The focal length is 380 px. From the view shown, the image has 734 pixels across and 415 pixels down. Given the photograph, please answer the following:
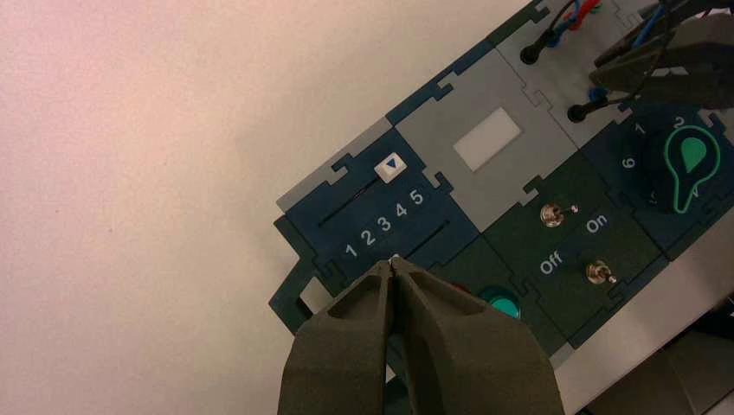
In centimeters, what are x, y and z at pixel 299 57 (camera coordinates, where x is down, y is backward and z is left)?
(-14.4, -35.7, 6.4)

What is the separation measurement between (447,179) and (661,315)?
270 mm

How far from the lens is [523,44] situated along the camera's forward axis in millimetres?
281

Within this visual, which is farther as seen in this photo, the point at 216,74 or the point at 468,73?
the point at 216,74

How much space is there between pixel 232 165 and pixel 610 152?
315 mm

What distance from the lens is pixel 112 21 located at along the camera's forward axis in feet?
1.143

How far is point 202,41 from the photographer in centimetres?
35.2

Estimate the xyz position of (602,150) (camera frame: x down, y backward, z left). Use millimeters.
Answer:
(-43, -280, -179)

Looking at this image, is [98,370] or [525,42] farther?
[98,370]

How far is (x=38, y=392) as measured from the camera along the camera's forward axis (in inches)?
12.76

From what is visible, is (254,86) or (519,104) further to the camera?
(254,86)

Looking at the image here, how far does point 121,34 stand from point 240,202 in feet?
0.641

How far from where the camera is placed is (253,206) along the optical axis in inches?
13.60

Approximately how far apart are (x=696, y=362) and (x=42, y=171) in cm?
77.1

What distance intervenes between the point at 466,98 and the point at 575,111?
0.081 metres

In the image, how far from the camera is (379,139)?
0.883 ft

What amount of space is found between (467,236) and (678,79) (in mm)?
154

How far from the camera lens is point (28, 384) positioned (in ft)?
1.062

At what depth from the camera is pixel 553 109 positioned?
0.280m

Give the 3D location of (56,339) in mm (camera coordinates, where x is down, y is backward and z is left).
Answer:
(117, -327, 273)

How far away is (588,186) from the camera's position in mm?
278
